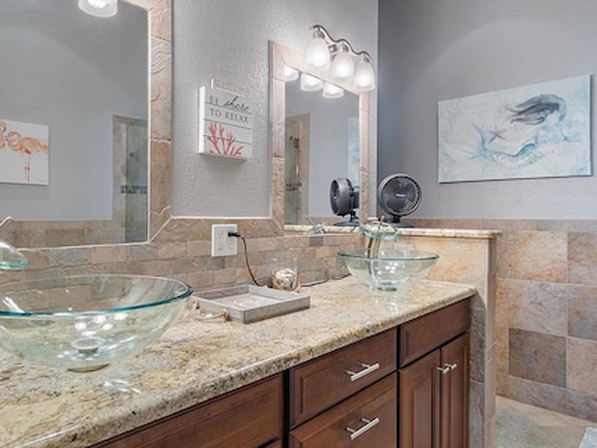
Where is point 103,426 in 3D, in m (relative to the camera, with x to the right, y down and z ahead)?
(-0.30, 0.31, 0.65)

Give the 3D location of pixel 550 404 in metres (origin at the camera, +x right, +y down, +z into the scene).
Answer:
(1.55, 1.11, 2.77)

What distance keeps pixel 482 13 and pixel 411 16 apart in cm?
54

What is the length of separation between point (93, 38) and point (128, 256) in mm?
682

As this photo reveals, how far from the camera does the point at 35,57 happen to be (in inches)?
44.9

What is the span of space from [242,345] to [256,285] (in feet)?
2.12

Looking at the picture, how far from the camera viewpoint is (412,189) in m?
2.27

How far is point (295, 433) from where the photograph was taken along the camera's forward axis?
102 cm

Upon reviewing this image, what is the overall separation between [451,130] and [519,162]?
0.50 m

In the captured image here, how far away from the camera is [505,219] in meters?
2.89

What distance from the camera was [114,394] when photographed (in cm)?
74

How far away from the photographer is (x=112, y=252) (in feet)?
4.16

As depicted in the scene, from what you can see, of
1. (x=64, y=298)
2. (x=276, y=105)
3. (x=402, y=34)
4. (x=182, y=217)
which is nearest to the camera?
(x=64, y=298)

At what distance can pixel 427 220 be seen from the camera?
321 cm

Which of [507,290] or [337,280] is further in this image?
[507,290]

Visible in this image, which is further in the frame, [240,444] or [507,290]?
[507,290]

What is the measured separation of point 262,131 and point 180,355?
1.09m

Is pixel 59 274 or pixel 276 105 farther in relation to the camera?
pixel 276 105

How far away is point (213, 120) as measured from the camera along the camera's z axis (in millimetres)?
1559

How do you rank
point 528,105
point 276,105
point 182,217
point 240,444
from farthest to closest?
1. point 528,105
2. point 276,105
3. point 182,217
4. point 240,444

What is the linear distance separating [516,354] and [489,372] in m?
1.06

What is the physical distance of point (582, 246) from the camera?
8.65ft

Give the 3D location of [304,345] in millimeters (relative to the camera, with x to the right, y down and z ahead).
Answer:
(11, 294, 1048)
